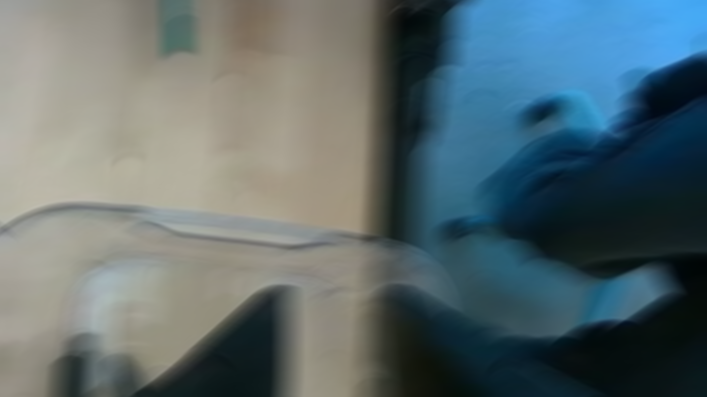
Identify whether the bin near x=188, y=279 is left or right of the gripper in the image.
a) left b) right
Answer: a
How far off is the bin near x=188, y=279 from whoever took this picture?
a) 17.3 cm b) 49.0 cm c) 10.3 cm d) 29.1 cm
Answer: d
